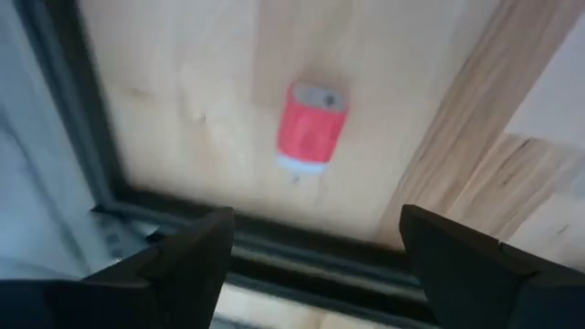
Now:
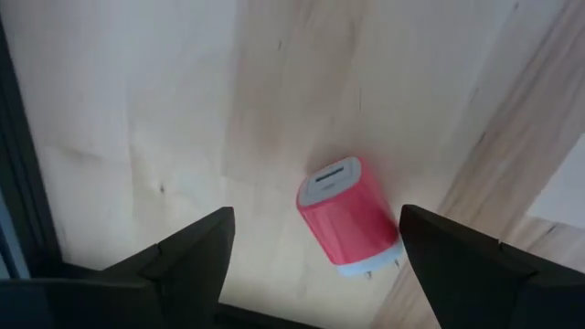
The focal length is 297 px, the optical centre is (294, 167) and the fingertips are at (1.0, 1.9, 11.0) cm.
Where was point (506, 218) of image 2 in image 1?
[487, 136]
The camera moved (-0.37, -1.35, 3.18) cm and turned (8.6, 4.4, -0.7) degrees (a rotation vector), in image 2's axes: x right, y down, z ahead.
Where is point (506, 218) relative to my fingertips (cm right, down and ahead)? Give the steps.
Match in image 1: (487, 136)
Lens distortion: small
Without the rotation = (487, 136) rotated by (-8.6, -4.4, 0.7) degrees = (455, 183)
Parallax in x = 455 - 506 = -51 px
Pixels from centre = 455 - 294 = 161 px
Depth = (focal length * move right - pixels from centre * move ahead) / parallax = (297 * (-0.37) - 161 * 3.18) / (-51) = (-109.89 - 511.98) / (-51) = -621.87 / (-51) = 12.2 cm
Right of the camera = (x - centre x) * depth / focal length = (506 - 294) * 12.2 / 297 = 8.7 cm
Down from the camera = (y - centre y) * depth / focal length = (218 - 167) * 12.2 / 297 = 2.1 cm
Offset = (right, down, depth) - fingertips = (8.7, 2.1, 12.2) - (1.0, 1.9, 11.0) = (7.7, 0.2, 1.2) cm
If I closed now, would that point be between the fingertips? no
